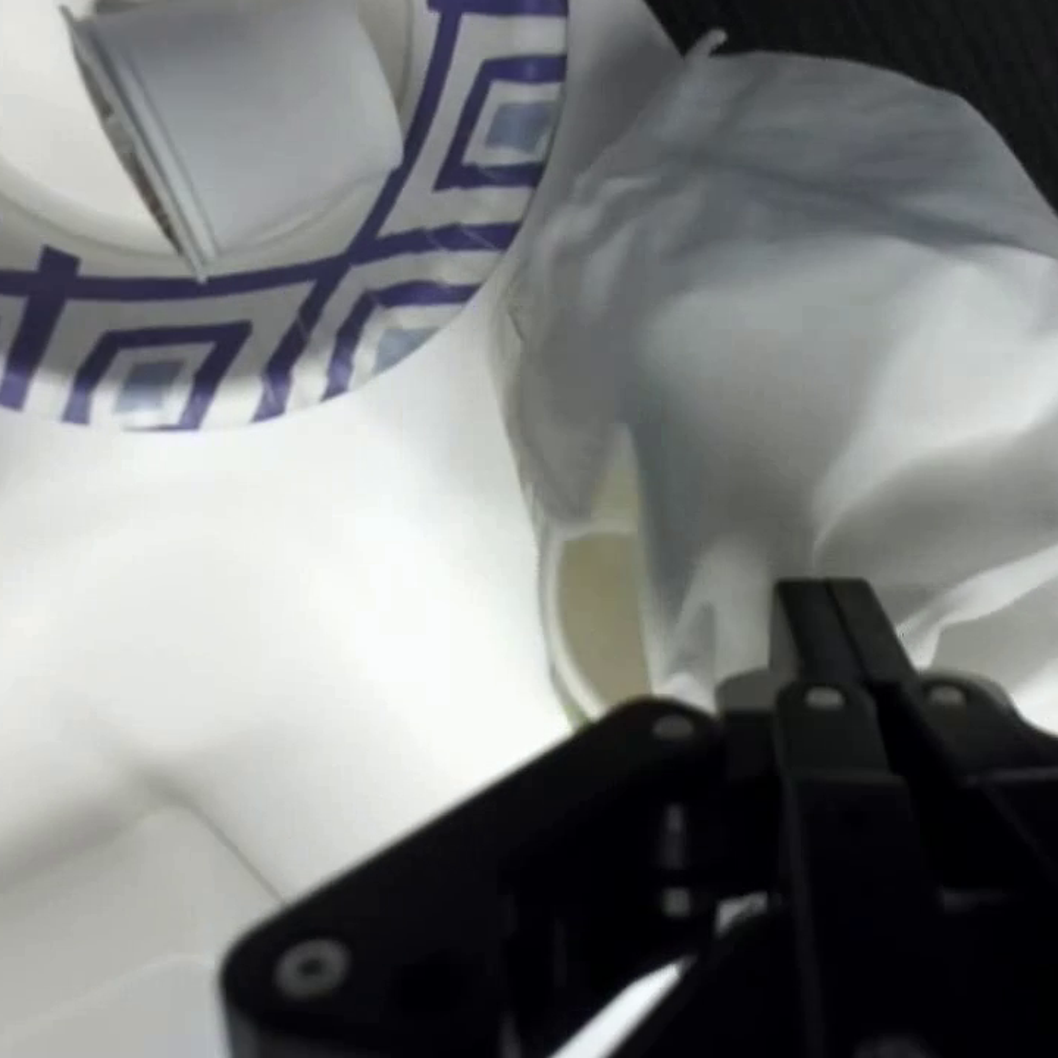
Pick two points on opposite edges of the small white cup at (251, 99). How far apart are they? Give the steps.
Actual span ≈ 4.7 cm
Opposite edges: (119, 152), (373, 51)
Span in pixels = √((373 - 119)² + (152 - 51)²) = 273 px
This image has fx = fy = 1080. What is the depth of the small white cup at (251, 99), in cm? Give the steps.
Depth = focal length × actual span / span in pixels = 1080 × 4.7 / 273 = 18.6 cm
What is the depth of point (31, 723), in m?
0.267
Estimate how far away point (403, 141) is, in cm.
22.4
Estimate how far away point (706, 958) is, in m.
0.091
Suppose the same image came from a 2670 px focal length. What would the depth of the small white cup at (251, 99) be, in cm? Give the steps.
Depth = focal length × actual span / span in pixels = 2670 × 4.7 / 273 = 46.0 cm
